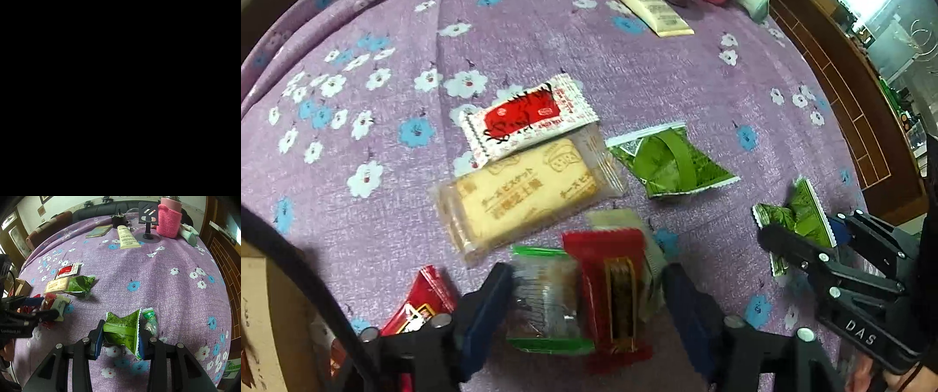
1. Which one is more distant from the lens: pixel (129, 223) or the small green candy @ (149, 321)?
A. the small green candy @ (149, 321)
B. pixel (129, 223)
B.
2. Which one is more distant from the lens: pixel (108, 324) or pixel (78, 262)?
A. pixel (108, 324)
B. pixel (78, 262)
B.
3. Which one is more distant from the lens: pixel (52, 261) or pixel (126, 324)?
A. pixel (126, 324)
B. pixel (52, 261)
B.
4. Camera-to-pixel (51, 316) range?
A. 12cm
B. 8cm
A.
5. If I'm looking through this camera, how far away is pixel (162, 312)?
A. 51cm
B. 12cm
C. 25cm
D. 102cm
B.
